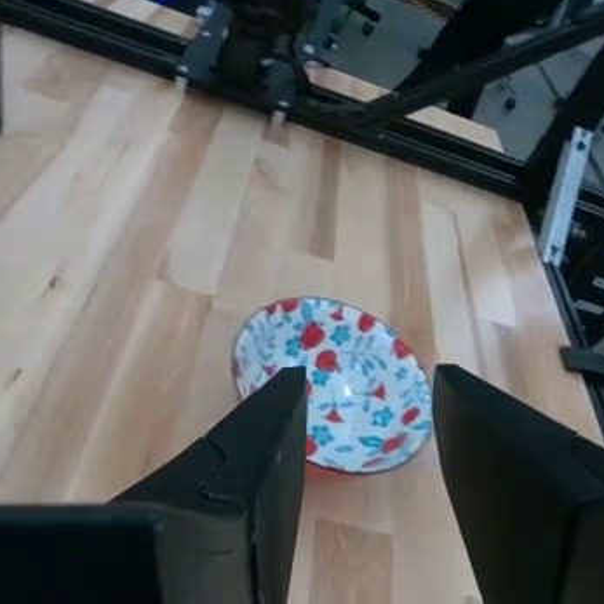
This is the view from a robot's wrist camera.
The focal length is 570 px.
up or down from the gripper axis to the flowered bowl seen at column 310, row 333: down
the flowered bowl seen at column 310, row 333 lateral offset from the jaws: 2.0 cm to the left
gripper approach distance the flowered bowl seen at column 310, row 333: 23.8 cm
